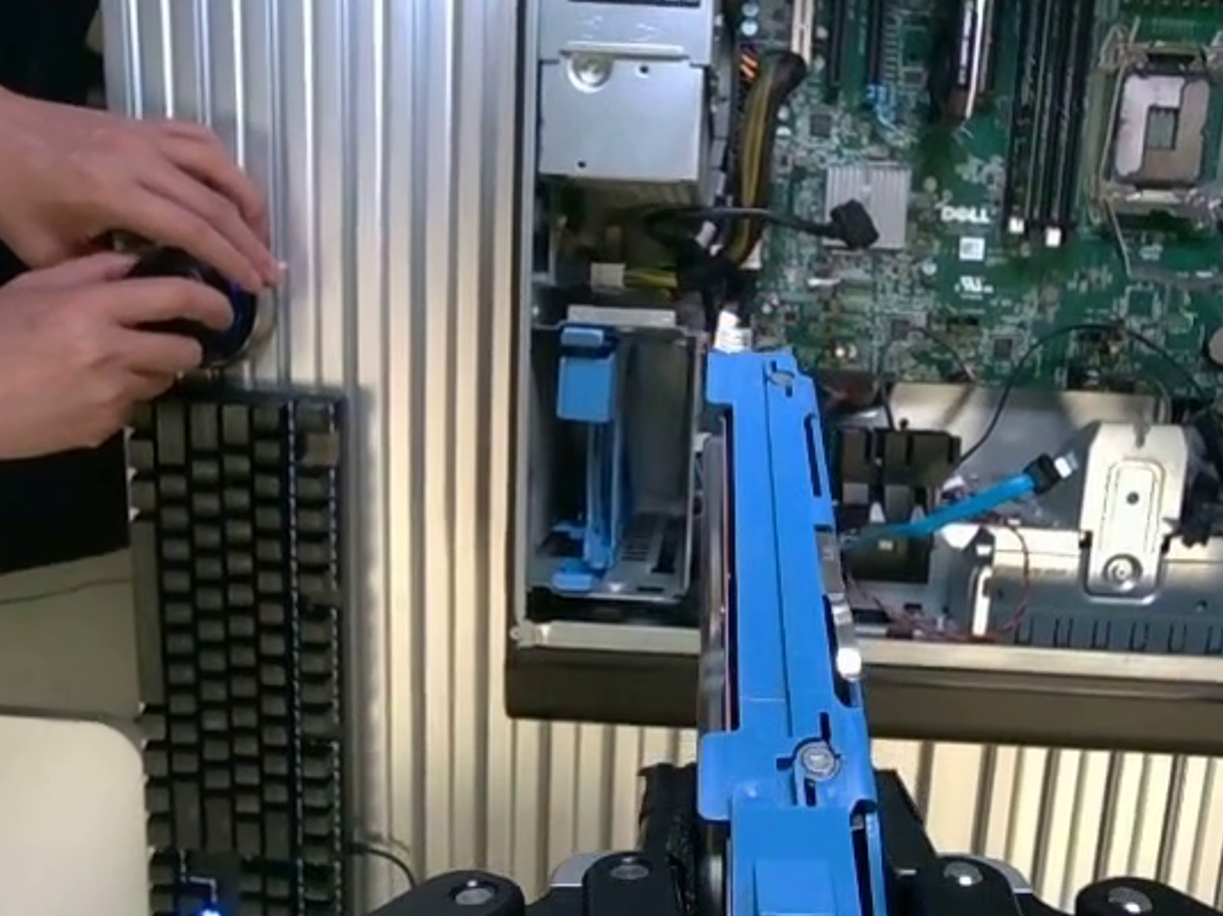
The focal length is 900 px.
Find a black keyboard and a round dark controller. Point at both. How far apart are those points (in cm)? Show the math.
Black keyboard: pixel (237, 470), depth ~ 51.2 cm
Round dark controller: pixel (227, 344), depth ~ 51.3 cm
Offset across the image ~ 7.3 cm
Depth offset = 51.3 - 51.2 = 0.1 cm
Distance = sqrt(offset across the image**2 + depth offset**2) = sqrt(7.3**2 + 0.1**2) = 7.3 cm
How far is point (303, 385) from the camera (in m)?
0.54
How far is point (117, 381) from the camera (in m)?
0.45
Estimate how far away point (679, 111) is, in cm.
34.9
